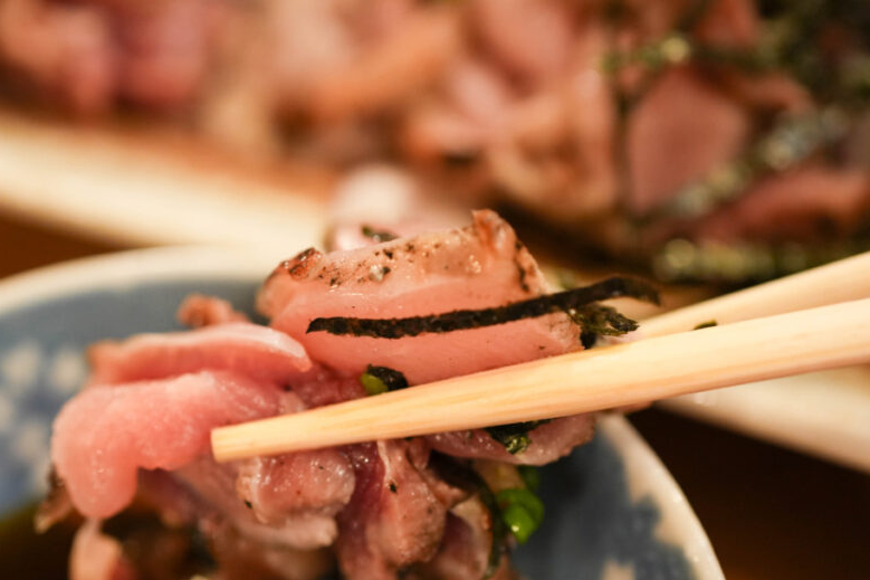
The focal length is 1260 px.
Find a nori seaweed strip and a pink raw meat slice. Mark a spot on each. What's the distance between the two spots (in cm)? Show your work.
Nori seaweed strip: pixel (488, 314), depth ≈ 13.6 cm
Pink raw meat slice: pixel (146, 430), depth ≈ 15.3 cm
Offset in the image plane ≈ 4.1 cm
Depth offset = 15.3 - 13.6 = 1.7 cm
Total distance = sqrt(offset in the image plane^2 + depth offset^2) = sqrt(4.1^2 + 1.7^2) = 4.4 cm
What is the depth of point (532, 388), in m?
0.136
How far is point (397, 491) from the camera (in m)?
0.148
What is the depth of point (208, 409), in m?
0.152
